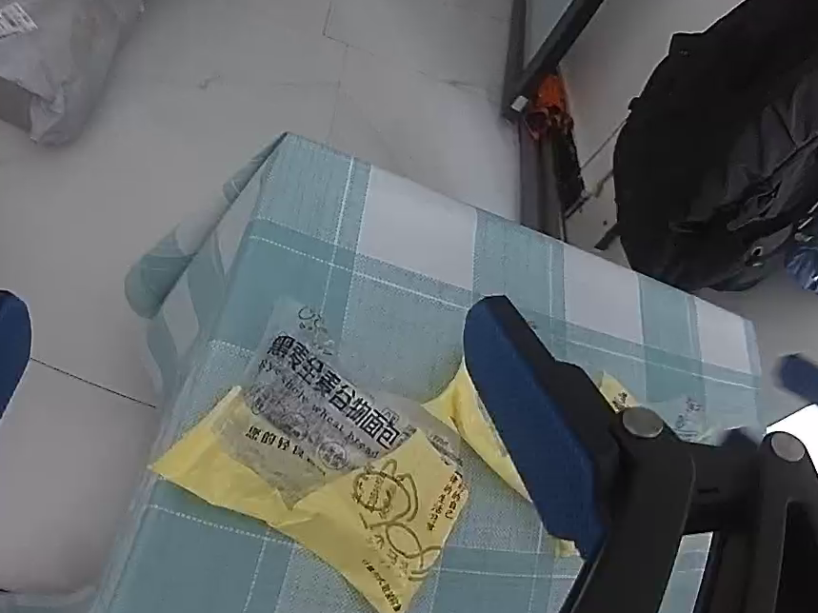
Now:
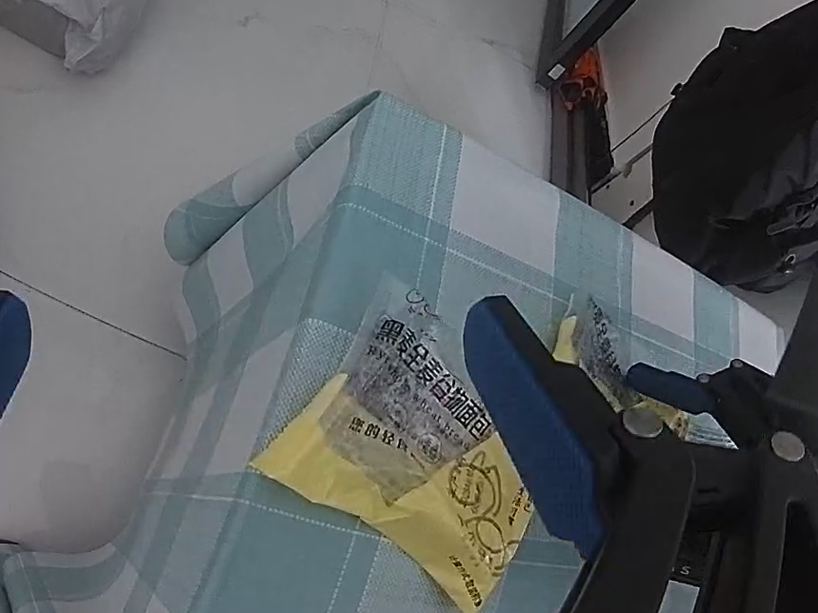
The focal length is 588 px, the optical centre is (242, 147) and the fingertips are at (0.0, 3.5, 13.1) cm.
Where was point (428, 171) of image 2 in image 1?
[333, 201]
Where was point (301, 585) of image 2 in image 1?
[212, 587]
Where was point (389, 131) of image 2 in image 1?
[294, 168]
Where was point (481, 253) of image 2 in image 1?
[390, 274]
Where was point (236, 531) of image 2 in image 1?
[146, 534]
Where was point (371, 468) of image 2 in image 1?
[270, 473]
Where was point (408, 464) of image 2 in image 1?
[307, 469]
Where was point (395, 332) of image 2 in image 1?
[286, 347]
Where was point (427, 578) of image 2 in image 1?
[345, 584]
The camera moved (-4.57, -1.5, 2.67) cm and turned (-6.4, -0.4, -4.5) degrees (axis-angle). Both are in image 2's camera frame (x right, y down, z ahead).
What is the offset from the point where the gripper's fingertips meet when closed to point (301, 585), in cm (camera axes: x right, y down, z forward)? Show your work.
In image 1: (212, 587)
Lens distortion: too large to triangulate
Depth by eye ≈ 17.8 cm
Right of the camera ≈ 2.3 cm
Down from the camera ≈ 16.8 cm
Offset = (right, down, depth) − fingertips = (2.3, 16.8, 17.8) − (0.0, 3.5, 13.1) = (2.3, 13.3, 4.7) cm
Between the fingers? no
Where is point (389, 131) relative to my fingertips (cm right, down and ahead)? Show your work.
In image 1: (294, 168)
Lens distortion: small
Without the rotation = (294, 168) rotated by (6.4, 0.4, 4.5) degrees = (299, 106)
Shift in x = 299 − 389 = -90 px
Pixels from centre = 299 − 242 = 57 px
Depth = (focal length × move right − pixels from centre × move ahead) ÷ shift = (588 × (-4.57) − 57 × 2.67) ÷ (-90) = (-2687.16 − 152.19) ÷ (-90) = -2839.35 ÷ (-90) = 31.5 cm
Right of the camera ≈ 8.1 cm
Down from the camera ≈ -0.9 cm
Offset = (right, down, depth) − fingertips = (8.1, -0.9, 31.5) − (0.0, 3.5, 13.1) = (8.1, -4.4, 18.4) cm
Between the fingers? no
